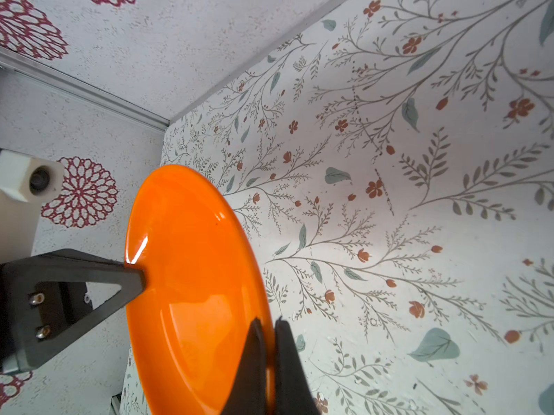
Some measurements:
Depth-wise, the surface at column 47, row 348 or the surface at column 92, row 350: which comes first?
The surface at column 47, row 348.

Give me the depth of the surface at column 298, row 197. Round it.
11in.

Is the surface at column 416, row 312 further back in the scene than the surface at column 84, row 136? (Y/N)
N.

